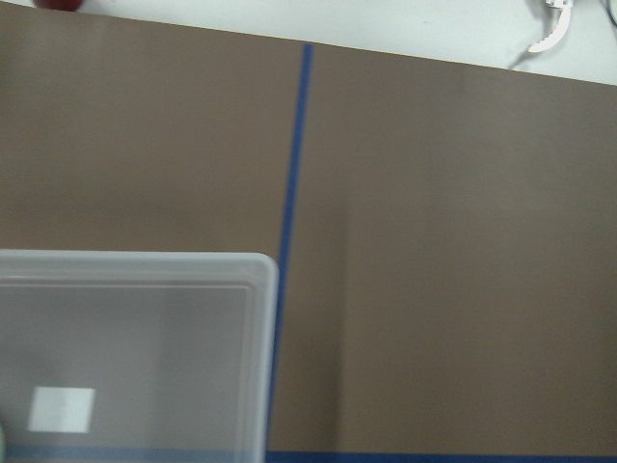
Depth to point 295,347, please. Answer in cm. 37.1 cm
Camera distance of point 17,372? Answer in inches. 13.2 in
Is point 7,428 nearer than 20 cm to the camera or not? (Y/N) N
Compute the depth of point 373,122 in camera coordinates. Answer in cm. 42.2 cm
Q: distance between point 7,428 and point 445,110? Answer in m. 0.454 m
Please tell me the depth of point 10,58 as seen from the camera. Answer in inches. 14.7 in
